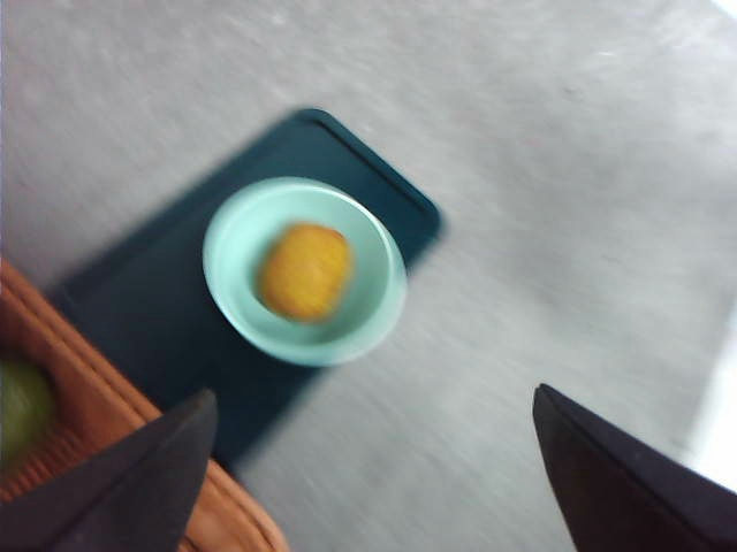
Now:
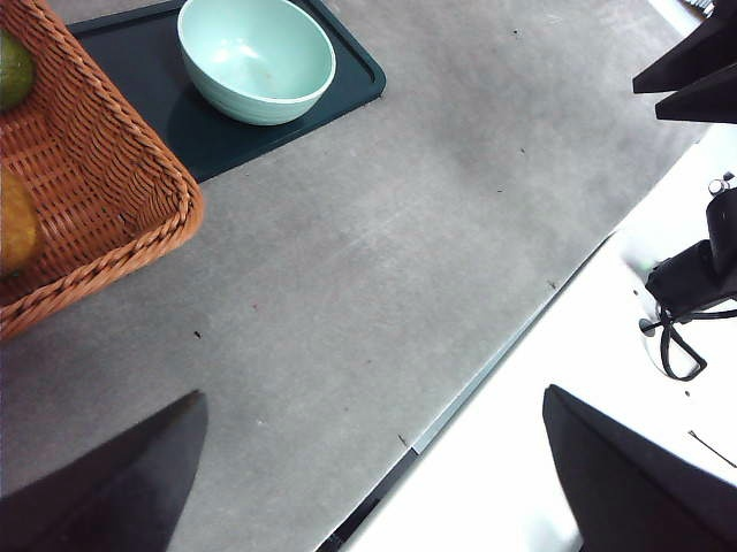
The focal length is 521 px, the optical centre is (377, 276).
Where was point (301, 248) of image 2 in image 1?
[393, 497]
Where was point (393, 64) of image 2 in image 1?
[445, 189]
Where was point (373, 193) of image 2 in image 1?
[458, 384]
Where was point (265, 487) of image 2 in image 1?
out of view
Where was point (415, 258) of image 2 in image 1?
[521, 461]
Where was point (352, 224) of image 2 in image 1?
[444, 439]
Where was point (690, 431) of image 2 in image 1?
out of view
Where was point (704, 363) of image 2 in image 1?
out of view
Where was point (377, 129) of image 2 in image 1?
[444, 289]
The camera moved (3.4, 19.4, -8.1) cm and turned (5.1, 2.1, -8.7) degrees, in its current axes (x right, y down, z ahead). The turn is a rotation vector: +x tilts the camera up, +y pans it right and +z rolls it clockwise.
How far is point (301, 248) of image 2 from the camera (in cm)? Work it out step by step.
In image 1: (393, 497)
Lens distortion: small
Without the rotation = (393, 497) rotated by (-5.1, -2.1, 8.7) degrees = (336, 552)
Shift in y = 552 - 248 = 304 px
Pixels from centre = 552 - 276 = 276 px
Depth = (focal length * move down - pixels from centre * move ahead) / shift = (521 * 19.4 - 276 * (-8.1)) / 304 = (10107.4 - (-2235.6)) / 304 = 12343 / 304 = 40.6 cm
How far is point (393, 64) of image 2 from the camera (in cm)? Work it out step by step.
In image 1: (445, 189)
Lens distortion: small
Without the rotation = (445, 189) rotated by (-5.1, -2.1, 8.7) degrees = (434, 246)
Shift in y = 246 - 64 = 182 px
Pixels from centre = 246 - 276 = -30 px
Depth = (focal length * move down - pixels from centre * move ahead) / shift = (521 * 19.4 - (-30) * (-8.1)) / 182 = (10107.4 - 243) / 182 = 9864.4 / 182 = 54.2 cm
